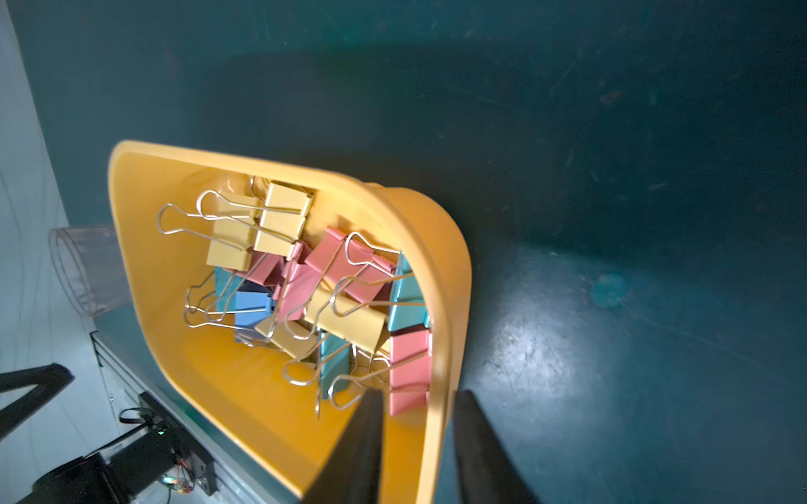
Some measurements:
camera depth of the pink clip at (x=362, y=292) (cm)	16.4
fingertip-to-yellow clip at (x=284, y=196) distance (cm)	14.2
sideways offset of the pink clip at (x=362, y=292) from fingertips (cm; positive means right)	-2.9
